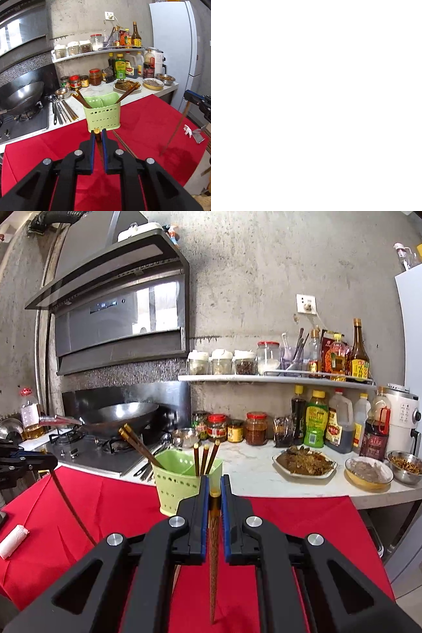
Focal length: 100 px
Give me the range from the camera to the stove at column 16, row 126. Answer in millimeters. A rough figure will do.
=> 435 millimetres
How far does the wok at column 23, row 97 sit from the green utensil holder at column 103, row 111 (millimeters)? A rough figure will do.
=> 643 millimetres
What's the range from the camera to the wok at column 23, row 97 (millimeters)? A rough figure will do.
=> 563 millimetres
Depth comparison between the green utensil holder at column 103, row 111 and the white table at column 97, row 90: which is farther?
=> the white table
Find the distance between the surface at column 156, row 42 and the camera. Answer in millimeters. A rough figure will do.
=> 885 millimetres
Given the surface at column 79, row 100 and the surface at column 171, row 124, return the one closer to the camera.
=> the surface at column 79, row 100
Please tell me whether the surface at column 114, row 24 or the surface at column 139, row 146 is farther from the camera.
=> the surface at column 114, row 24
